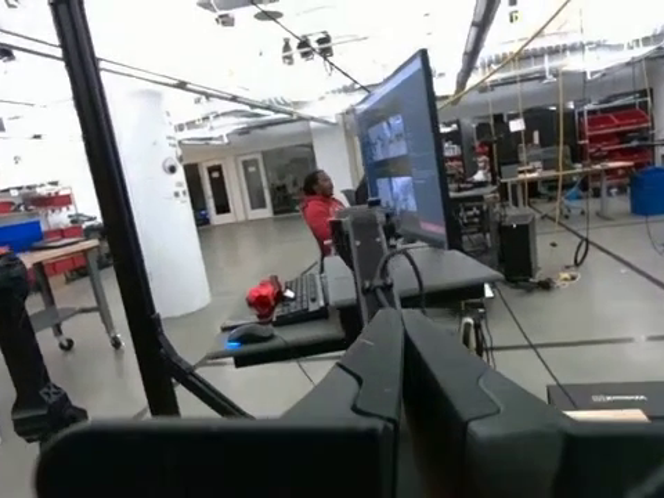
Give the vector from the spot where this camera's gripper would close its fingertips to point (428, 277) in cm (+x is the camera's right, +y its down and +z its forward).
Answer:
(25.1, 6.0, 113.0)

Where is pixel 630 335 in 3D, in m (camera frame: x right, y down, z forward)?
(1.875, 0.544, 2.706)

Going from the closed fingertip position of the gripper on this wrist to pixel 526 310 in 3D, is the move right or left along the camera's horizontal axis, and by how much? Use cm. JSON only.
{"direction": "right", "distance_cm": 147.8}

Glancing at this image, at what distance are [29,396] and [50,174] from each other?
17.320ft

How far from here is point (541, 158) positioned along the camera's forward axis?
5296 mm

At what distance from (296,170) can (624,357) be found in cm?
397.4

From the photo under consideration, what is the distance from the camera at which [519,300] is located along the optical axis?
11.716 feet

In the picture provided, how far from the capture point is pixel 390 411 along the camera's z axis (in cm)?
6.0

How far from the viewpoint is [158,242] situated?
4.266 m

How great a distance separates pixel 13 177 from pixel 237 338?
5207mm

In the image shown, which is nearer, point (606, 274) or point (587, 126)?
point (606, 274)

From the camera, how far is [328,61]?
4.866 metres

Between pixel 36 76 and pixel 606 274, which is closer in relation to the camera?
pixel 606 274

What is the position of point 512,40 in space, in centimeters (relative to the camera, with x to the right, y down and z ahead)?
(199.3, -229.6, 483.5)

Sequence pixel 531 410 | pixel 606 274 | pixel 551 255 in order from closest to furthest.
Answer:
pixel 531 410 → pixel 606 274 → pixel 551 255

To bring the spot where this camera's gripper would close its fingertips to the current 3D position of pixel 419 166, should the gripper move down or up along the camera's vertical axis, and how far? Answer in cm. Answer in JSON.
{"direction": "up", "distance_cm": 20.9}

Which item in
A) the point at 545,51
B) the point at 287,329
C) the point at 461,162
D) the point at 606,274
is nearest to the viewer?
the point at 287,329

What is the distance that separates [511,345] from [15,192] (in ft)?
17.415

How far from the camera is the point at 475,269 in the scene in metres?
1.233

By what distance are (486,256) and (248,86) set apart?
124.15 inches

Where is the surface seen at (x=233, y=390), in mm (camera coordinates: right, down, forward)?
(-614, 886, 2841)

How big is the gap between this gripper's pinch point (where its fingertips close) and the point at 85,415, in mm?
931

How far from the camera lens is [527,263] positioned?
3.864 metres

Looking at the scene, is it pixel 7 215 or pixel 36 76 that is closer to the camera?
pixel 36 76

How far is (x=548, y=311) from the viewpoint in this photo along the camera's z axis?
3269 millimetres

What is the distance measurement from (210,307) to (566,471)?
4.721 metres

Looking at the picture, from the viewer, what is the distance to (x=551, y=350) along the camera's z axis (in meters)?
2.712
